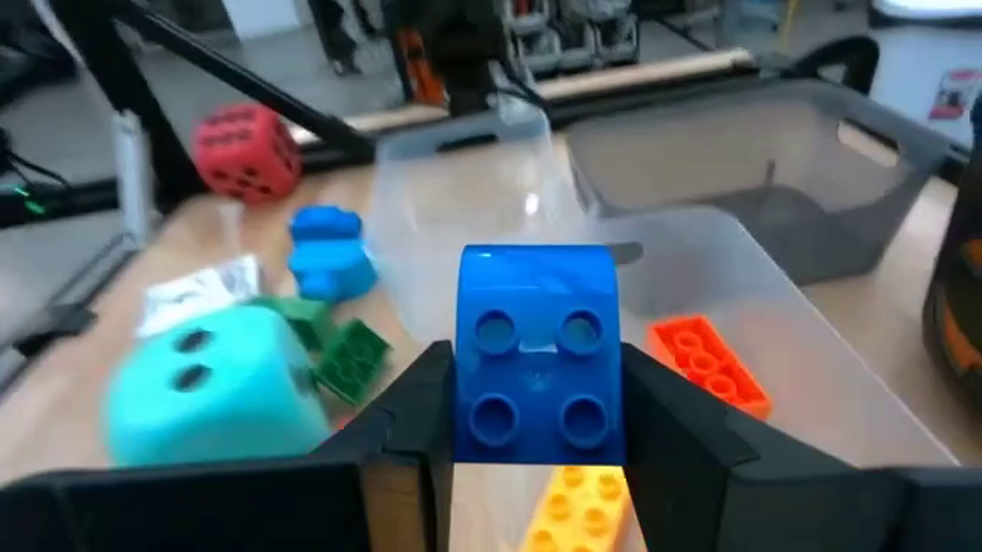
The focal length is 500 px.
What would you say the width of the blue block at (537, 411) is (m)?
0.030m
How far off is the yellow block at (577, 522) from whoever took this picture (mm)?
193mm
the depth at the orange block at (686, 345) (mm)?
258mm
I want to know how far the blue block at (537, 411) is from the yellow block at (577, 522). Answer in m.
0.127m
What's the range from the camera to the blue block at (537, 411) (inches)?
3.6in
